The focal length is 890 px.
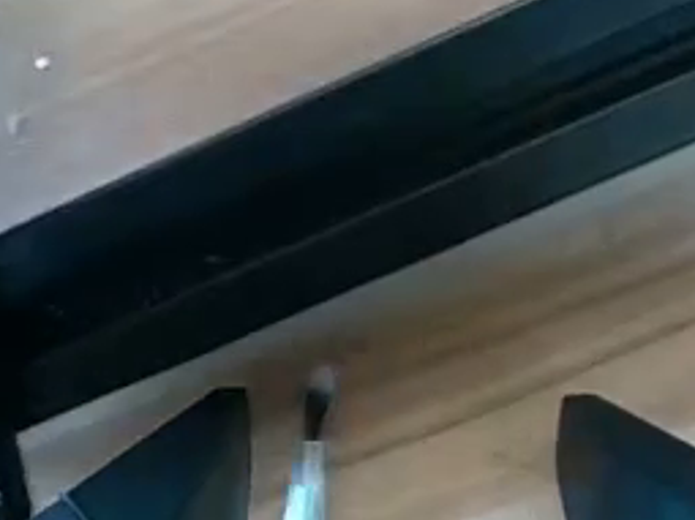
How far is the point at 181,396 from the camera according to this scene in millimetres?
109

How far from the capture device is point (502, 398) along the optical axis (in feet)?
0.358

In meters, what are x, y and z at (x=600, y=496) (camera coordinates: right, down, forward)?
(0.027, 0.025, 0.092)

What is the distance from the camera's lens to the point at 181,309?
10.1 centimetres

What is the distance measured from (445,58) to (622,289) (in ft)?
0.123

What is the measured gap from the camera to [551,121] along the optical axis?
0.100m

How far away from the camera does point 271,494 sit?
4.37 inches

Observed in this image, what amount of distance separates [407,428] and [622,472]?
3.0 cm

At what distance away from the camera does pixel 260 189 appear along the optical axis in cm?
9.6

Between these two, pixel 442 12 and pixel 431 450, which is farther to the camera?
pixel 431 450

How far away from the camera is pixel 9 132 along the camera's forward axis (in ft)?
0.299

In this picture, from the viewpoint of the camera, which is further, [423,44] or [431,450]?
[431,450]

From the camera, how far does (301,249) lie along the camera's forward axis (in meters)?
0.101

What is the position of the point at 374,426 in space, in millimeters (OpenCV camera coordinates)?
(3, 21, 110)

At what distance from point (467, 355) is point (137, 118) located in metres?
0.048

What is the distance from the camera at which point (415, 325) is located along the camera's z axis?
108mm

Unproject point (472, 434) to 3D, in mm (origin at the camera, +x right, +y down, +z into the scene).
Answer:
(16, 22, 109)

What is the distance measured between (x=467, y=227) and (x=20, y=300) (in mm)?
51

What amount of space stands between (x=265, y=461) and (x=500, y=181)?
0.148 feet
